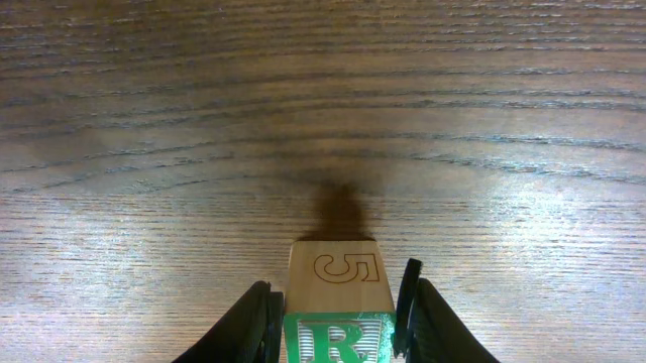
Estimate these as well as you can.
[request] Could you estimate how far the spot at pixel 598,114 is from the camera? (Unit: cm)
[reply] About 9 cm.
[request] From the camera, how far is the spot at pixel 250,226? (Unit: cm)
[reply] About 11 cm.
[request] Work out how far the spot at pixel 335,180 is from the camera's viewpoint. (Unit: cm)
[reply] About 10 cm.
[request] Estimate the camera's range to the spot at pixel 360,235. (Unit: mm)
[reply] About 111 mm.
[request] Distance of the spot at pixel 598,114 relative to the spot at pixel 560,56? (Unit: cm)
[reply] About 2 cm.
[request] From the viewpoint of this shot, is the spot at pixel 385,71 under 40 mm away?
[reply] No.
